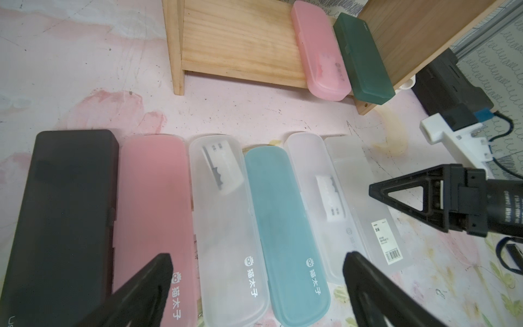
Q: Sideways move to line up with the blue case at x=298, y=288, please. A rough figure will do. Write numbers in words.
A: Right by five centimetres
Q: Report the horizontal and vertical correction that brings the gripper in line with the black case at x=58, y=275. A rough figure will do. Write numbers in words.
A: Left by eighteen centimetres / down by seven centimetres
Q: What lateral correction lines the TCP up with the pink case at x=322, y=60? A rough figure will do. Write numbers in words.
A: Right by eleven centimetres
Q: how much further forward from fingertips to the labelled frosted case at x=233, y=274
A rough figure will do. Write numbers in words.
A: Seven centimetres
